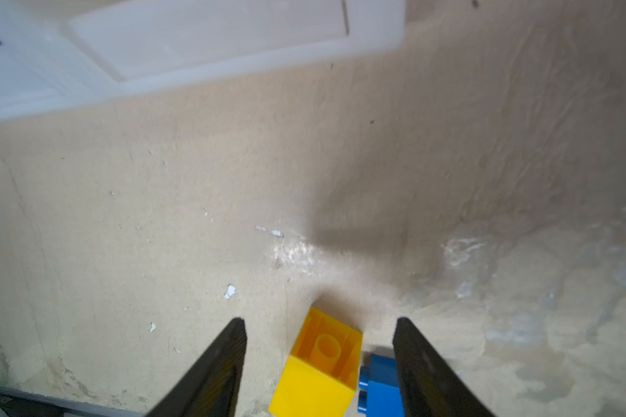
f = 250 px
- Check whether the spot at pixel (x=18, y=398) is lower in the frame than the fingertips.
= yes
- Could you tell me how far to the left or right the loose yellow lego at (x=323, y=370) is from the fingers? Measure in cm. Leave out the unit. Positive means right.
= +0.2
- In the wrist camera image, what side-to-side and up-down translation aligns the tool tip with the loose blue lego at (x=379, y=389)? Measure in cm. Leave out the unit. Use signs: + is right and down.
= +3.0, +4.6
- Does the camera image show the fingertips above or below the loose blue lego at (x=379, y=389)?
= above
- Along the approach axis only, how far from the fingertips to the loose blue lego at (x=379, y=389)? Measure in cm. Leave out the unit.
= 0.5
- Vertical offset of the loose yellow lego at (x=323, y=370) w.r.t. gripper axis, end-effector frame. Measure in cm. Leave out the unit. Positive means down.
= +2.6
